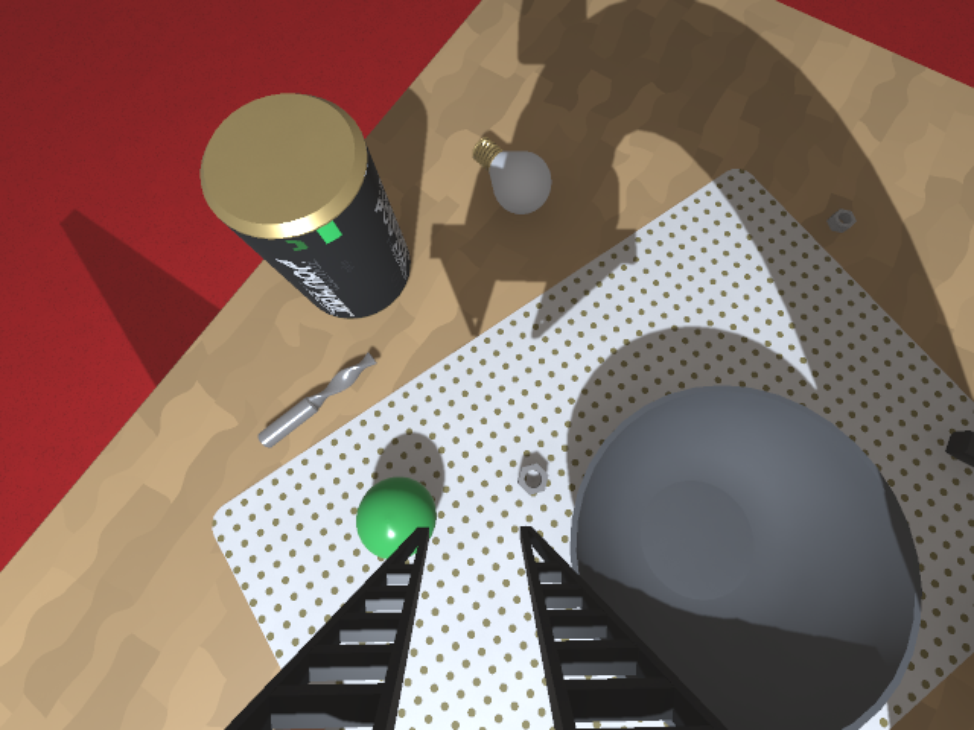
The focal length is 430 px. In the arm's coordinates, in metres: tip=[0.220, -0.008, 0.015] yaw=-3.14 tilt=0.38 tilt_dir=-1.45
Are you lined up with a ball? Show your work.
Ball: pixel (393, 514)
Where the gripper would land: (483, 505)
Offset right in the picture: about -0.043 m
Offset up in the picture: about -0.001 m
Picture right, in the arm's axes = (cos(yaw), sin(yaw)) = (cos(-3.14), sin(-3.14)) = (-1.000, -0.002)
Picture up, in the arm's axes = (-sin(yaw), cos(yaw)) = (0.002, -1.000)
Move = offset right * picture right + offset up * picture up = -0.043 * (-1.000, -0.002) + (-0.001) * (0.002, -1.000) = (0.043, 0.001) m
Goal = tip + move = (0.220, -0.008) + (0.043, 0.001) = (0.263, -0.007) m
Distance to move = sqrt(0.043^2 + 0.001^2) = 0.043 m
Lined up (within 0.02 m)? 0.043 >= 0.02, so no
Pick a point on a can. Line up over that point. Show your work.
Can: pixel (308, 201)
Where the gripper would land: (483, 505)
Offset right in the picture: about -0.070 m
Offset up in the picture: about 0.131 m
Picture right, in the arm's axes = (cos(yaw), sin(yaw)) = (cos(-3.14), sin(-3.14)) = (-1.000, -0.002)
Picture up, in the arm's axes = (-sin(yaw), cos(yaw)) = (0.002, -1.000)
Move = offset right * picture right + offset up * picture up = -0.070 * (-1.000, -0.002) + 0.131 * (0.002, -1.000) = (0.070, -0.131) m
Goal = tip + move = (0.220, -0.008) + (0.070, -0.131) = (0.290, -0.139) m
Distance to move = sqrt(0.070^2 + (-0.131)^2) = 0.149 m
Lined up before moving (within 0.02 m)? 0.149 >= 0.02, so no
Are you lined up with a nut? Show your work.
Nut: pixel (542, 478)
Where the gripper would land: (483, 505)
Offset right in the picture: about 0.035 m
Offset up in the picture: about 0.015 m
Picture right, in the arm's axes = (cos(yaw), sin(yaw)) = (cos(-3.14), sin(-3.14)) = (-1.000, -0.002)
Picture up, in the arm's axes = (-sin(yaw), cos(yaw)) = (0.002, -1.000)
Move = offset right * picture right + offset up * picture up = 0.035 * (-1.000, -0.002) + 0.015 * (0.002, -1.000) = (-0.035, -0.015) m
Goal = tip + move = (0.220, -0.008) + (-0.035, -0.015) = (0.185, -0.023) m
Distance to move = sqrt((-0.035)^2 + (-0.015)^2) = 0.038 m
Lined up (within 0.02 m)? 0.038 >= 0.02, so no
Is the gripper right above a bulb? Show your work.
Bulb: pixel (515, 177)
Where the gripper would land: (483, 505)
Offset right in the picture: about 0.021 m
Offset up in the picture: about 0.196 m
Picture right, in the arm's axes = (cos(yaw), sin(yaw)) = (cos(-3.14), sin(-3.14)) = (-1.000, -0.002)
Picture up, in the arm's axes = (-sin(yaw), cos(yaw)) = (0.002, -1.000)
Move = offset right * picture right + offset up * picture up = 0.021 * (-1.000, -0.002) + 0.196 * (0.002, -1.000) = (-0.021, -0.196) m
Goal = tip + move = (0.220, -0.008) + (-0.021, -0.196) = (0.199, -0.204) m
Distance to move = sqrt((-0.021)^2 + (-0.196)^2) = 0.197 m
Lined up (within 0.02 m)? 0.197 >= 0.02, so no
